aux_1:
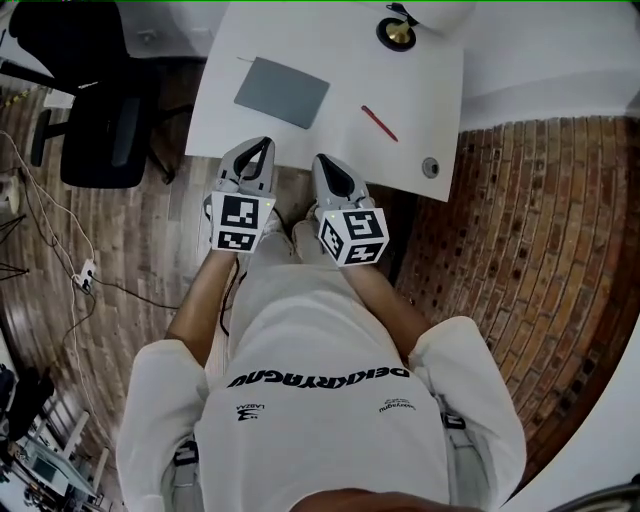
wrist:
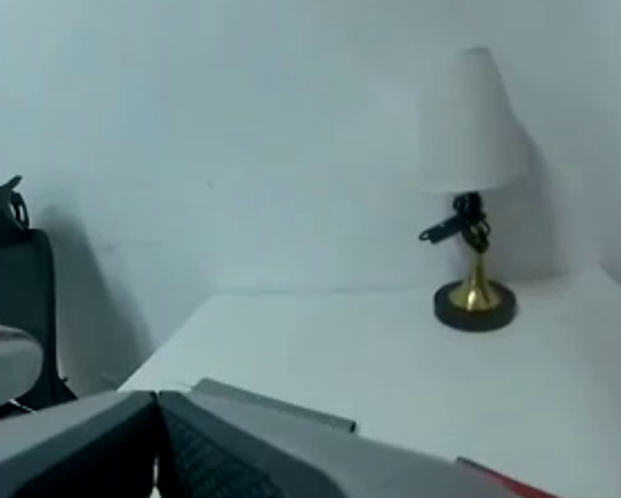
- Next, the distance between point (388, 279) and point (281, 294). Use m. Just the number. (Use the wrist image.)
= 0.227
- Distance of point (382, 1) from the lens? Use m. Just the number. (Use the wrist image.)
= 0.556
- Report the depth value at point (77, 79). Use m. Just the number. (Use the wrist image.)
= 0.696
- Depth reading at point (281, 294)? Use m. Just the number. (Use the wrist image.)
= 0.773
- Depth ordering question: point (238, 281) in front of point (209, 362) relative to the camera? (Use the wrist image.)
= no
